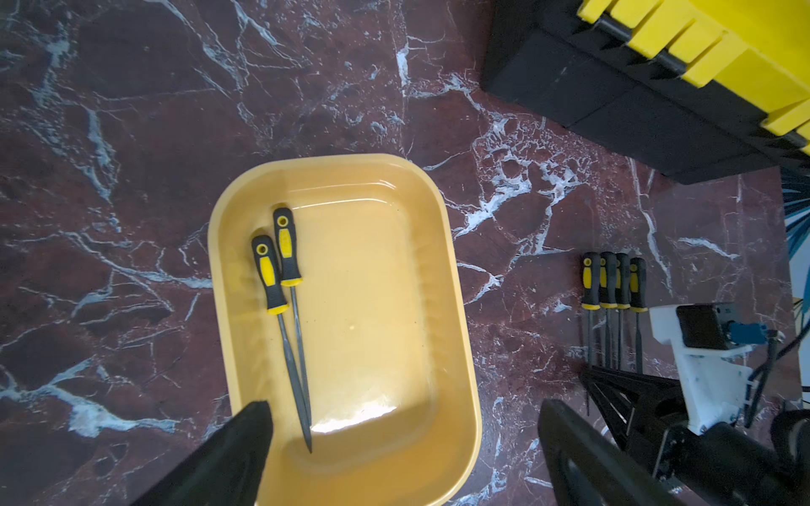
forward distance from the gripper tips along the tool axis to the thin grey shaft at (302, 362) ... 11.3 cm
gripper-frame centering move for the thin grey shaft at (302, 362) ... 8.7 cm to the left, then 9.9 cm down
